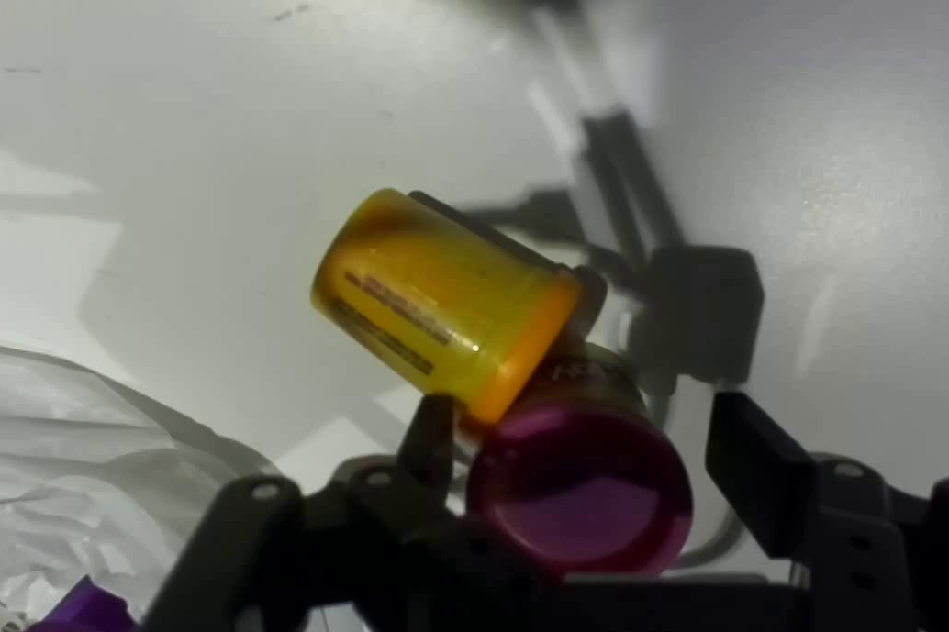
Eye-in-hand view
Question: How long is the yellow cup please (inches)?
Answer: 2 inches

Question: In this image, is the yellow cup narrower than 2.7 inches?
A. No
B. Yes
Answer: B. Yes

